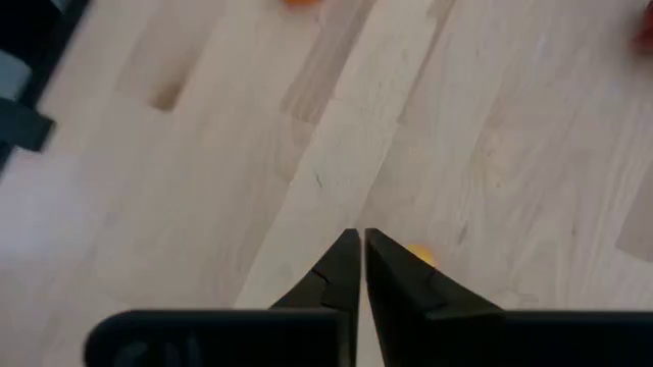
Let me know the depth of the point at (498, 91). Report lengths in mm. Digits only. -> 205
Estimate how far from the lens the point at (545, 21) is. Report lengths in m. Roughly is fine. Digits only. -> 0.21
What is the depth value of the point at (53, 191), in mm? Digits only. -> 225
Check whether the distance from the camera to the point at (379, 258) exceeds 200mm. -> Nope
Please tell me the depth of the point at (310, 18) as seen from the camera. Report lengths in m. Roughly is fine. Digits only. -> 0.22
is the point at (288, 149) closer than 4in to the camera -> Nope
